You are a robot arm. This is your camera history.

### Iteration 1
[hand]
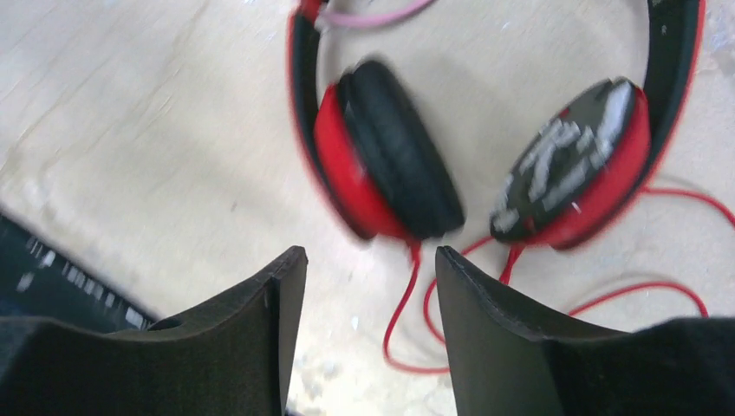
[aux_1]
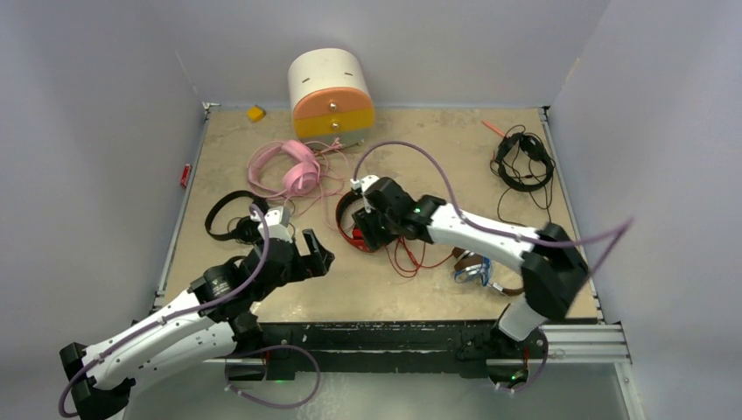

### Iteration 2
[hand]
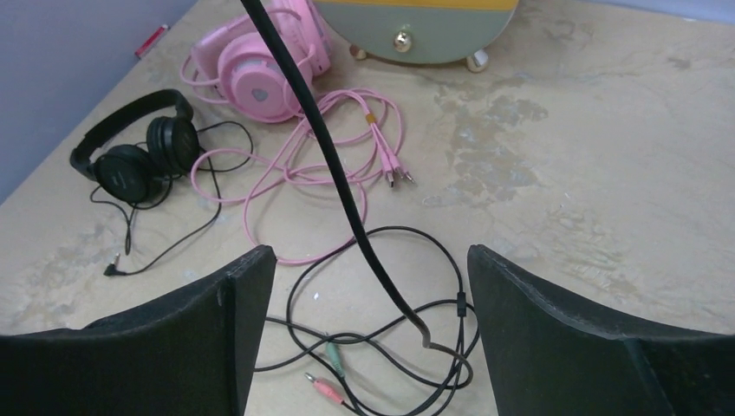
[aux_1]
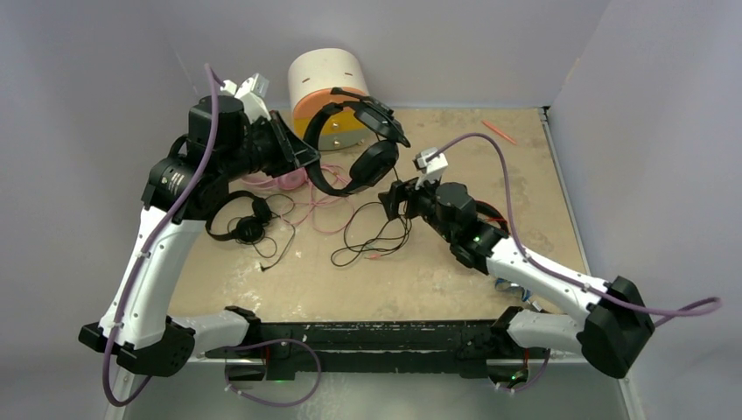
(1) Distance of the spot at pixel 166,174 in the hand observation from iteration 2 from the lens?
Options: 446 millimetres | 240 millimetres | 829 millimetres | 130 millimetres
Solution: 446 millimetres
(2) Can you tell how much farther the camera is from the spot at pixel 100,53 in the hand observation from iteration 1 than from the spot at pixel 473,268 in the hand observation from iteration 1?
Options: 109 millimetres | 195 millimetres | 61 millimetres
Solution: 109 millimetres
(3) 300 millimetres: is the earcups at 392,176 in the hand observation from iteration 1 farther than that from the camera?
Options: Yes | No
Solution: No
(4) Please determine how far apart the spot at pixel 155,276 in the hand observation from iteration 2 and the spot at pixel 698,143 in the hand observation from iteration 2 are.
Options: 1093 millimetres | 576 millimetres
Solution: 576 millimetres
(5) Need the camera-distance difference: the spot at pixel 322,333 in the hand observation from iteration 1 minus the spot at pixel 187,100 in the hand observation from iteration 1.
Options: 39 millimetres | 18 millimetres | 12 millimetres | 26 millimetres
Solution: 39 millimetres
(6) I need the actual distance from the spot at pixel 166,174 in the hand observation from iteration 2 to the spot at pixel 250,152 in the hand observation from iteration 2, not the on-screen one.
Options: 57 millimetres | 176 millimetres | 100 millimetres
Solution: 100 millimetres
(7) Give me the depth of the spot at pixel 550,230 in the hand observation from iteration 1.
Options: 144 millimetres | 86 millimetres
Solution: 144 millimetres
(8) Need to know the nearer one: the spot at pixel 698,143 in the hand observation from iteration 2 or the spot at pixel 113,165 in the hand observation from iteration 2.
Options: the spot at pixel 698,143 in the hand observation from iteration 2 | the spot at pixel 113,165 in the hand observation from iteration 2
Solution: the spot at pixel 698,143 in the hand observation from iteration 2
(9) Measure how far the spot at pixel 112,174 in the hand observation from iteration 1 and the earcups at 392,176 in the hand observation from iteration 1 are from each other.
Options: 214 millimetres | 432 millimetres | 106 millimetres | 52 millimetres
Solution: 214 millimetres
